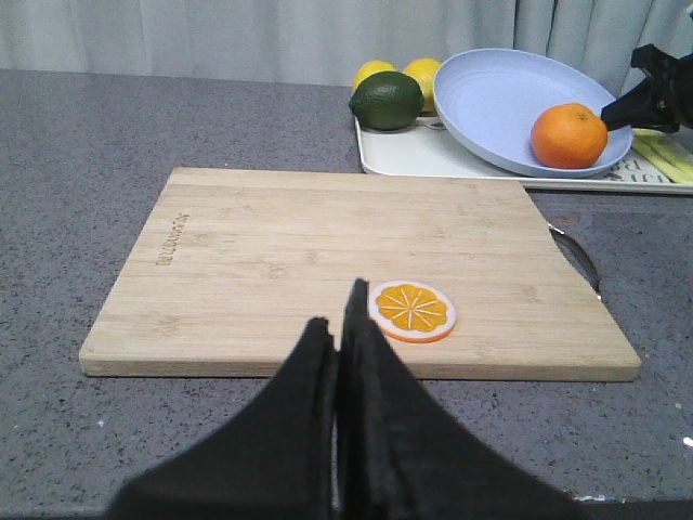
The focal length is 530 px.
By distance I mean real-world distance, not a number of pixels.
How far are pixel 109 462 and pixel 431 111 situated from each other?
1.815ft

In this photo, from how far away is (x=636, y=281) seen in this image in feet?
1.368

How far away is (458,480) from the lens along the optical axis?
0.205ft

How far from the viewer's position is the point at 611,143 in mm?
592

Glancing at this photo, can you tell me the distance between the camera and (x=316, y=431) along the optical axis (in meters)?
0.077

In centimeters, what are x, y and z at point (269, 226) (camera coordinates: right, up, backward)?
(-6.2, 0.7, -42.0)

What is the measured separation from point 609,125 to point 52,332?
58.0 centimetres

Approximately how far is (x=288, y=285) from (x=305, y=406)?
0.282 metres

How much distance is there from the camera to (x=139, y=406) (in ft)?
0.955

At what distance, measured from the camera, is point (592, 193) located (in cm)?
54.1

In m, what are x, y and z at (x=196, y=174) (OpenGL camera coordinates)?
(-0.138, 0.056, -0.485)

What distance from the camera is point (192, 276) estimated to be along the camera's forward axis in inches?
14.24

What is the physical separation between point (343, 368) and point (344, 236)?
30.3 cm

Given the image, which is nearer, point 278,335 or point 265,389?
point 265,389

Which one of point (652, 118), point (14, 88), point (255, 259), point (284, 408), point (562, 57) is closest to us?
point (284, 408)

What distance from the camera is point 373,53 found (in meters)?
0.766

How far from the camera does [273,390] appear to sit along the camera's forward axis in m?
0.087

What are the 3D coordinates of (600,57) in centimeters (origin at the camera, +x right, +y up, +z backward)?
(37.2, 26.1, -78.7)

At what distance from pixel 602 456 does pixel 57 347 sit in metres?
0.316

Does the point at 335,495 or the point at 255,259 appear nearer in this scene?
the point at 335,495

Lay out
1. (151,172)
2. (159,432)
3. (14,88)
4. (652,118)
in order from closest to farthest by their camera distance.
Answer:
1. (159,432)
2. (151,172)
3. (652,118)
4. (14,88)

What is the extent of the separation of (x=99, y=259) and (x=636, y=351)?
1.251ft

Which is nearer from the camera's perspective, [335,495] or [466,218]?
[335,495]
